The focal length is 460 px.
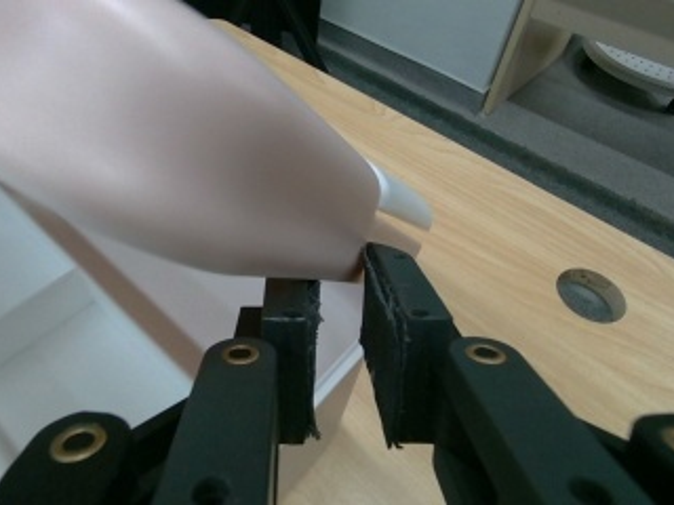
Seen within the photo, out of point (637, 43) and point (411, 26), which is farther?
point (411, 26)

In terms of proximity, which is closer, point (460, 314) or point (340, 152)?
point (340, 152)

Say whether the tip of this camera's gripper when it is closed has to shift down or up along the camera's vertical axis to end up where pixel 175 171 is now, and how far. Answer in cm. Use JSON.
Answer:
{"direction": "up", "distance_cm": 1.9}

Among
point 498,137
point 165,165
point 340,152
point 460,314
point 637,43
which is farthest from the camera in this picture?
point 498,137

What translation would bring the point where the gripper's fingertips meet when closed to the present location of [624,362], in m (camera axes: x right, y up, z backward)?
(0.193, -0.068, -0.211)

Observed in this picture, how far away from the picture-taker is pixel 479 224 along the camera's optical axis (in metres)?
0.394

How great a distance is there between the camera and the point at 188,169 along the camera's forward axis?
7.0cm

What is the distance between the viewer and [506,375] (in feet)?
0.220

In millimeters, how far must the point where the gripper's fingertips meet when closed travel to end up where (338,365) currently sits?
61

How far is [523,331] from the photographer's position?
33.1 centimetres

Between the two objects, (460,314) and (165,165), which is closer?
(165,165)

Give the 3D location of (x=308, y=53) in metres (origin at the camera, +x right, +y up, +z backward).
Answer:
(-0.094, 0.645, -1.477)

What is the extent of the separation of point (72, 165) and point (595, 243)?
0.413 metres

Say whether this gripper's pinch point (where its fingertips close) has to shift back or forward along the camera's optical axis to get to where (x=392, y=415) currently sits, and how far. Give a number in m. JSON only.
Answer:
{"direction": "back", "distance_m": 0.031}

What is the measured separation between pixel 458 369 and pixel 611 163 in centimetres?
161.4

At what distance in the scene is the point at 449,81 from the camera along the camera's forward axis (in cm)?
155.3

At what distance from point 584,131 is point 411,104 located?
55.2 centimetres

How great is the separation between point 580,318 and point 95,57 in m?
0.357

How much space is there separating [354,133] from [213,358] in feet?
1.357

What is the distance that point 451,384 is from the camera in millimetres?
70

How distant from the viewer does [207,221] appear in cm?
7.5

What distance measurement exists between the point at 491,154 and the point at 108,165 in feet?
4.844

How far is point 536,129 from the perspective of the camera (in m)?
1.523

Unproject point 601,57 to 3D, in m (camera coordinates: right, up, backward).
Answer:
(0.918, 0.681, -1.672)

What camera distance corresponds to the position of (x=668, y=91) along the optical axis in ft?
5.219

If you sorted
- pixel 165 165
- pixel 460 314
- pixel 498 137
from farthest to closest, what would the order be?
pixel 498 137 → pixel 460 314 → pixel 165 165

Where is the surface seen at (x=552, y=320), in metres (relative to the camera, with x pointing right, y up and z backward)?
(0.153, -0.049, -0.339)
